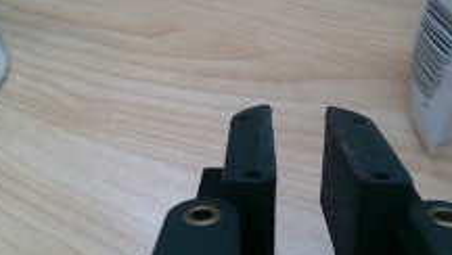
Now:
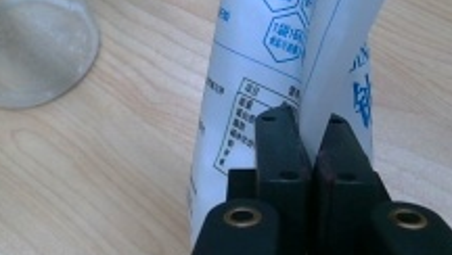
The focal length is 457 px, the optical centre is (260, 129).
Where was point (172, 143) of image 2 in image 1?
[104, 147]
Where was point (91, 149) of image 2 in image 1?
out of view
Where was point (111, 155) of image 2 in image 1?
[22, 172]
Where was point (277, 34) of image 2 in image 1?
out of view
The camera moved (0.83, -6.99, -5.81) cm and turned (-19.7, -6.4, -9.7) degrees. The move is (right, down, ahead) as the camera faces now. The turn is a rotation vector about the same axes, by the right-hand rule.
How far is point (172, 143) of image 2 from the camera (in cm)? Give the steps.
Same point in image 1: (104, 147)
Lens distortion: small
With the camera's turn undone = (104, 147) rotated by (19.7, 6.4, 9.7) degrees = (165, -36)
Parallax in y = -36 - 143 = -179 px
Pixels from centre = -36 - 129 = -165 px
Depth = (focal length * move down - pixels from centre * move ahead) / parallax = (457 * (-6.99) - (-165) * (-5.81)) / (-179) = (-3194.43 - 958.65) / (-179) = -4153.08 / (-179) = 23.2 cm
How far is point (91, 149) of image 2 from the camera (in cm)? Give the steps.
Same point in image 1: out of view, so can't triangulate
Depth by eye ≈ 23.1 cm
